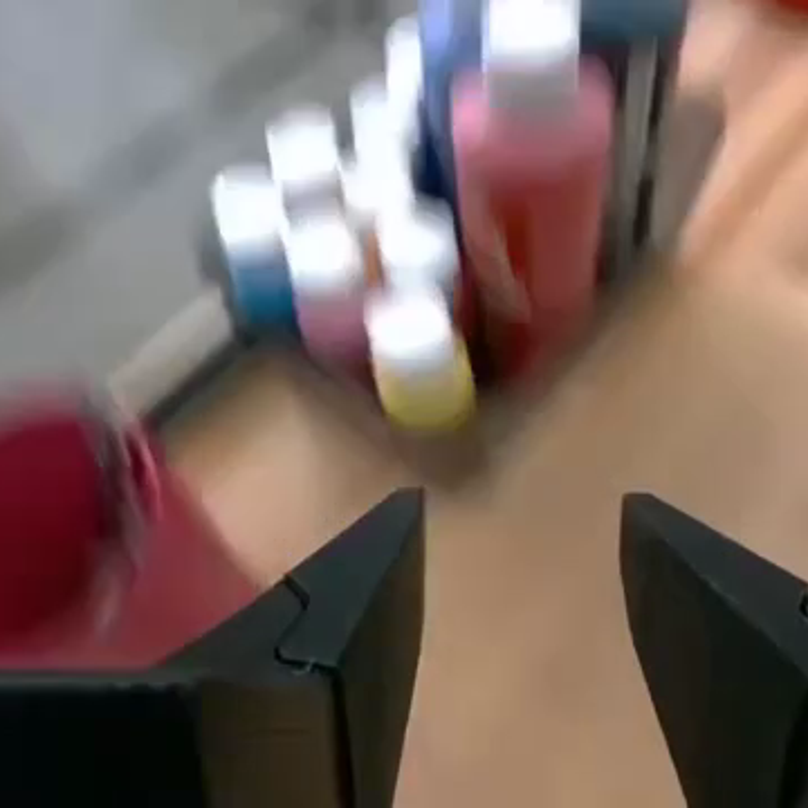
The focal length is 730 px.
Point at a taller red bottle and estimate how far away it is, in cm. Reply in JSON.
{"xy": [530, 104], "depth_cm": 20.2}
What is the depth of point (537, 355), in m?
0.288
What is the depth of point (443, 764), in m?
0.260
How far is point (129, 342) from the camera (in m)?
1.433
